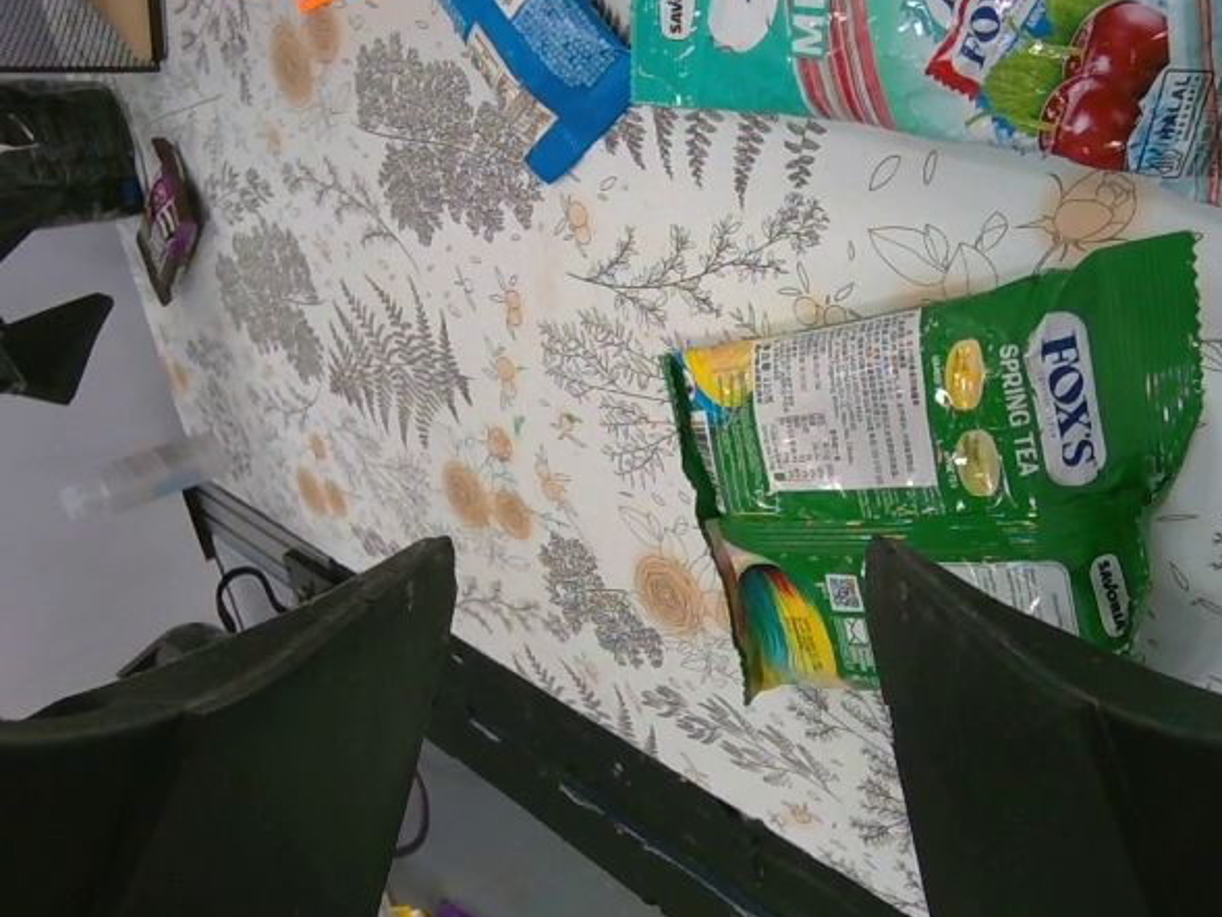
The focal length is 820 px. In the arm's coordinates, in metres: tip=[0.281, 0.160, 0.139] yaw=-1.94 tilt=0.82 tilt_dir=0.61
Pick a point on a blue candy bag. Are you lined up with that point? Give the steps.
Blue candy bag: pixel (554, 67)
Going straight down, the gripper lands at: (921, 391)
Gap right in the image ≈ -0.143 m
Gap up in the image ≈ 0.079 m
Image right, in the arm's axes = (cos(yaw), sin(yaw)) = (cos(-1.94), sin(-1.94)) = (-0.361, -0.933)
Image up, in the arm's axes = (-sin(yaw), cos(yaw)) = (0.933, -0.361)
Move = gap right × image right + gap up × image up = -0.143 × (-0.361, -0.933) + 0.079 × (0.933, -0.361) = (0.125, 0.105) m
New position = tip + move = (0.281, 0.160) + (0.125, 0.105) = (0.406, 0.265) m
Length of the move = √(0.125² + 0.105²) = 0.163 m
Lined up (within 0.02 m)? 0.163 ≥ 0.02, so no
